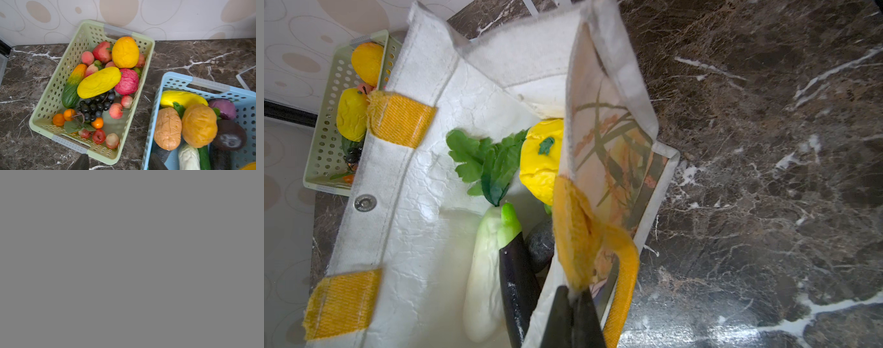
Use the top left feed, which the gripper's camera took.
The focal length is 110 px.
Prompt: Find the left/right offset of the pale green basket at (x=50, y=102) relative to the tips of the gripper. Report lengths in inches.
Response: left: 6.6

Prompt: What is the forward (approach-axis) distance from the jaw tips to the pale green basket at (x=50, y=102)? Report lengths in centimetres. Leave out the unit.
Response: 18.6

